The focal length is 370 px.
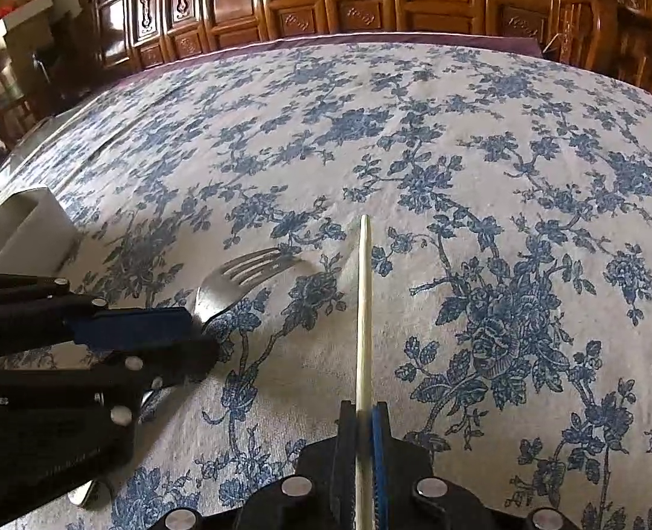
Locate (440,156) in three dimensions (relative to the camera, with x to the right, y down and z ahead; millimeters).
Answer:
(78, -79, 247)

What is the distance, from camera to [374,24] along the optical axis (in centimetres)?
99.1

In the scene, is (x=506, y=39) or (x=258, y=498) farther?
(x=506, y=39)

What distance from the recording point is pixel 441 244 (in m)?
0.19

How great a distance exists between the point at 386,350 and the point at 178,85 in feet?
1.86

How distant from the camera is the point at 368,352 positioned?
0.460 feet

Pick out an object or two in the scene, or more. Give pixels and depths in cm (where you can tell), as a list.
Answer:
- blue-flowered tablecloth (517,169): 22.7 cm
- white holder (23,233)
- pale chopstick (363,302): 15.4 cm

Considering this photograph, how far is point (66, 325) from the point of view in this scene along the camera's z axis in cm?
13.1

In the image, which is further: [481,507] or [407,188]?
[407,188]

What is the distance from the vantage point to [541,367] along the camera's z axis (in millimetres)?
134

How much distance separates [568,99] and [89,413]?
1.492 ft

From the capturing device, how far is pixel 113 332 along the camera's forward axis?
0.14 metres

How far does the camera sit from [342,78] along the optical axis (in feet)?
1.26

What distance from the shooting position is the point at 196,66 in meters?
0.59

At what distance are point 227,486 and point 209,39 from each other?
151.2 centimetres

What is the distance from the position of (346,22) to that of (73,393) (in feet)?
4.10

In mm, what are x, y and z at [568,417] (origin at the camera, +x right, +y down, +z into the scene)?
(97, 59, 117)

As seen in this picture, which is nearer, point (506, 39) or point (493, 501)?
point (493, 501)
